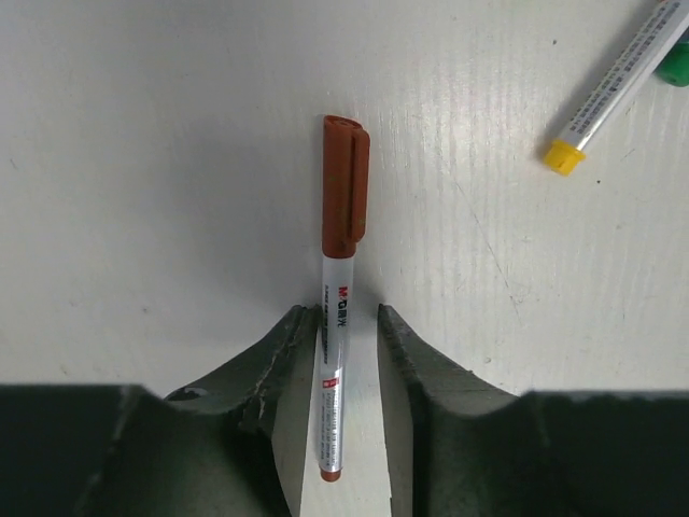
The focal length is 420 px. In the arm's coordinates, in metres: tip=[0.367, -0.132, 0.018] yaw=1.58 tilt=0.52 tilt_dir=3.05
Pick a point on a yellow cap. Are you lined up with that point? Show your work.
Yellow cap: at (563, 156)
Going straight down, the gripper lands at: (345, 313)
Offset right in the picture ≈ 0.067 m
Offset up in the picture ≈ 0.054 m
Picture right, in the arm's axes = (cos(yaw), sin(yaw)) = (cos(1.58), sin(1.58)) = (-0.009, 1.000)
Picture up, in the arm's axes = (-sin(yaw), cos(yaw)) = (-1.000, -0.009)
Move = offset right * picture right + offset up * picture up = 0.067 * (-0.009, 1.000) + 0.054 * (-1.000, -0.009) = (-0.055, 0.067) m
Target = tip + move = (0.367, -0.132) + (-0.055, 0.067) = (0.312, -0.065) m
Length of the move = sqrt((-0.055)^2 + 0.067^2) = 0.087 m
Lined up (within 0.02 m)? 0.087 >= 0.02, so no
